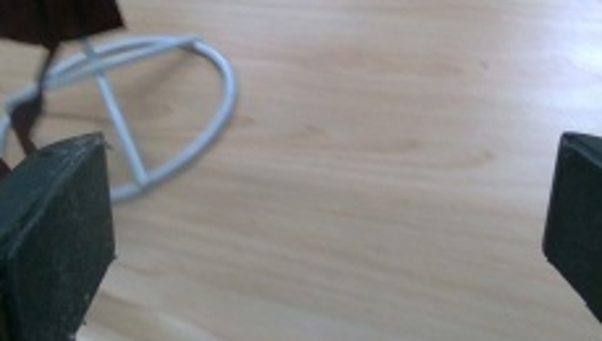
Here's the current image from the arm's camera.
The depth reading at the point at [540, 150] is 10 in.
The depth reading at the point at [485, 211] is 9 in.
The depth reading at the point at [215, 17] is 14 in.
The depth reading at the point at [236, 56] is 13 in.
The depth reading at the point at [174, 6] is 15 in.
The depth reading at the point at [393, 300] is 8 in.
